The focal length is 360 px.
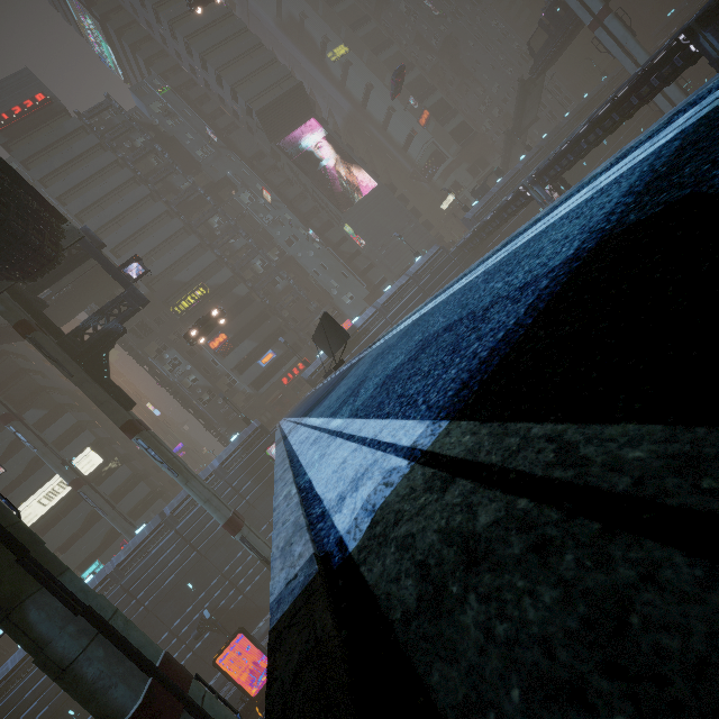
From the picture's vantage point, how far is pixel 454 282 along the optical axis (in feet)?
23.0

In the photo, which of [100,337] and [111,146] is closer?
[100,337]

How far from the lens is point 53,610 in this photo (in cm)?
854

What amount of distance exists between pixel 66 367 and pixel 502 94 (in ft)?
289

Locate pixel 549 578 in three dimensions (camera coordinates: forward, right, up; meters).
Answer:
(0.67, 0.36, -0.41)

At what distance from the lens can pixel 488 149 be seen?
73125 mm

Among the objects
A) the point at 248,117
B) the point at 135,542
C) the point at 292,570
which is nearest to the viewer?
the point at 292,570

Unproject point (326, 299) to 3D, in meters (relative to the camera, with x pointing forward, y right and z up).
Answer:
(57.06, -5.26, 9.54)

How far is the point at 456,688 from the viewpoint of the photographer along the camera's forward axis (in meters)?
0.68

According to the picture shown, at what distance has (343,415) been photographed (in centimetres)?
455

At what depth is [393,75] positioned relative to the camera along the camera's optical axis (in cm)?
4484

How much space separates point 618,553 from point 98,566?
2203 inches

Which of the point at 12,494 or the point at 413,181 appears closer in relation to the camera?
the point at 12,494

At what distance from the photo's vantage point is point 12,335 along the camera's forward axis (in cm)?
3909

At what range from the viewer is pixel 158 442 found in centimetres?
2422

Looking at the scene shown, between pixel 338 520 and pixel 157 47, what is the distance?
7857cm

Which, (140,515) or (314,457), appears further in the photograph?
(140,515)

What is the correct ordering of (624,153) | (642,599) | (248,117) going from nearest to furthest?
(642,599) < (624,153) < (248,117)

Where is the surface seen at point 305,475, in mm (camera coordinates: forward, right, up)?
(3531, -535, -1142)

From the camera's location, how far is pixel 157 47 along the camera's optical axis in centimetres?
5522

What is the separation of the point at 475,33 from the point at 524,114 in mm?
32500

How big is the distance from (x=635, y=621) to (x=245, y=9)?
11018cm

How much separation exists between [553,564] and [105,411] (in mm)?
27628
